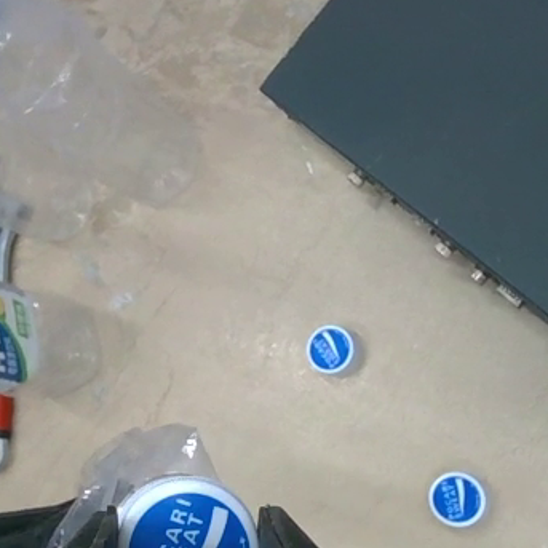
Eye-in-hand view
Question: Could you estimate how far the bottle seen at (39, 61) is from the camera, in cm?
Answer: around 35.5 centimetres

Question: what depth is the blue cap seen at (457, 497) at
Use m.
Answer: around 0.369 metres

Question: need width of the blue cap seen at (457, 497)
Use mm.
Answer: around 29 millimetres

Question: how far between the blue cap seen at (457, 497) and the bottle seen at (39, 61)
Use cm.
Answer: around 31.7 centimetres

